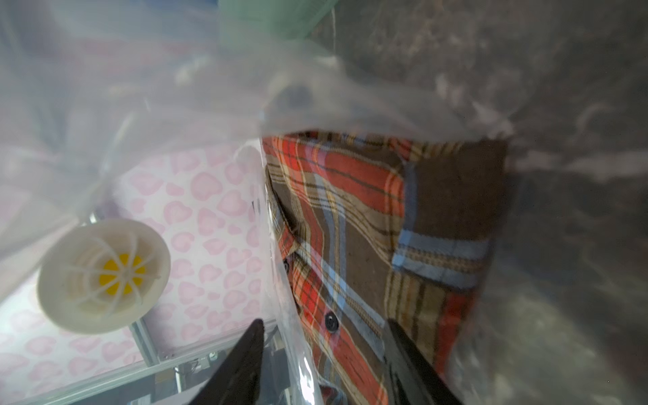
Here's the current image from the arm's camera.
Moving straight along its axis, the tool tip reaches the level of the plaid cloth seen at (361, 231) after 5.0 cm.
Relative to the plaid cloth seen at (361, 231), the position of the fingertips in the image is lower.
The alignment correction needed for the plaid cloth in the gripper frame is 2.2 cm to the right and 1.5 cm up.
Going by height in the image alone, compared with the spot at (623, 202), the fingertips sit lower.
